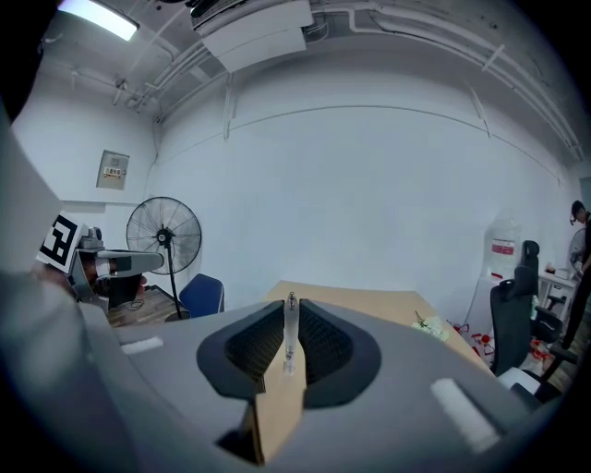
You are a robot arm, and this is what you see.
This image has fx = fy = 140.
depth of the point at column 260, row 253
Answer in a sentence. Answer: I'd say 107.5 centimetres.
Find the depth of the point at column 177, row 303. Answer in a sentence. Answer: It's roughly 118.9 centimetres from the lens.
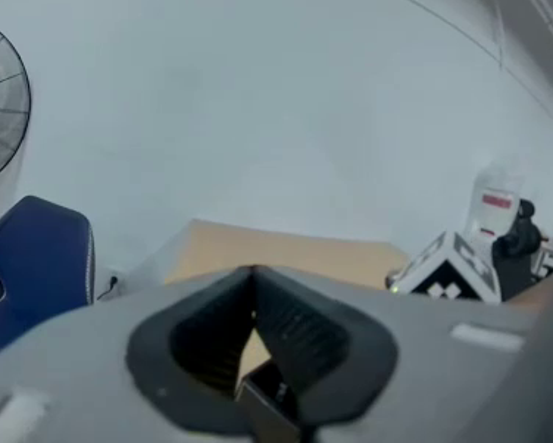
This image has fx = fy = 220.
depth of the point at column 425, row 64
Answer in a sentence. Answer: I'd say 90.4 centimetres.
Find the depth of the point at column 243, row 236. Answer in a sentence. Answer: It's roughly 87.3 centimetres from the lens.
